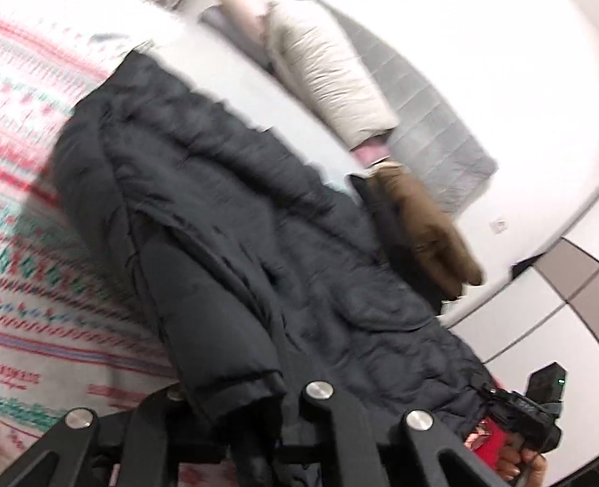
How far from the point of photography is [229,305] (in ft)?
0.291

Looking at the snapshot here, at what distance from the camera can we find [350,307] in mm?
304

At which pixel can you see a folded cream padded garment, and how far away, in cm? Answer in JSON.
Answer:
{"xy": [325, 65], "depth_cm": 148.7}

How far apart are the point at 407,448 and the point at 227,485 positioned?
0.138 m

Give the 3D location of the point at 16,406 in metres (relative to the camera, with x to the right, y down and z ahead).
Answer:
(-0.128, 0.077, 0.097)

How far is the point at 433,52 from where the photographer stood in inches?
71.33

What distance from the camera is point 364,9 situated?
6.182ft

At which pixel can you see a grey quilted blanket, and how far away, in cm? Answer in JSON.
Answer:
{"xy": [427, 118], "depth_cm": 188.3}

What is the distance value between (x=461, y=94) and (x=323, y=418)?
227.9 centimetres

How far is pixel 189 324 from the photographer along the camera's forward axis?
81mm

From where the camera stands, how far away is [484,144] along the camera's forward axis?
6.066ft

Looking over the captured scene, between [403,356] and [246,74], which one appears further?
[246,74]

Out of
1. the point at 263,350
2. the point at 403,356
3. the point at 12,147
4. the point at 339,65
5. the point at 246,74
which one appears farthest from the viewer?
the point at 339,65

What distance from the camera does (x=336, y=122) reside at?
1543 millimetres

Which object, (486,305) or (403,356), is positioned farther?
(486,305)

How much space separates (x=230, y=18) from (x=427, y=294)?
5.751 feet

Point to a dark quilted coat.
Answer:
(240, 230)

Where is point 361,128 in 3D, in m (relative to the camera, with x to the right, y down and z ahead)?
(0.312, -0.555, 1.537)

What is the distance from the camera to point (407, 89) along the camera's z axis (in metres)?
1.883

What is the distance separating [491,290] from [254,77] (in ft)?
6.720
